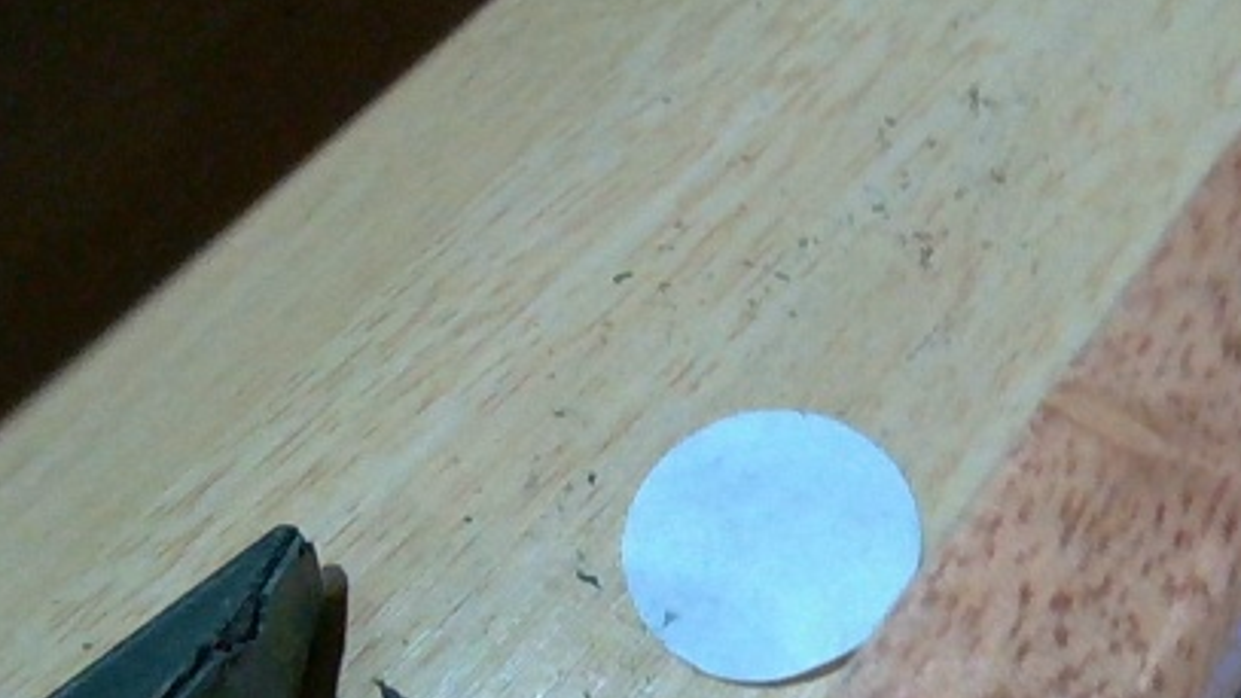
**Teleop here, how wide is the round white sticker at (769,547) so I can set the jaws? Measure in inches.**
About 0.9 inches

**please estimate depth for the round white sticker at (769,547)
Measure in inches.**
About 4.0 inches

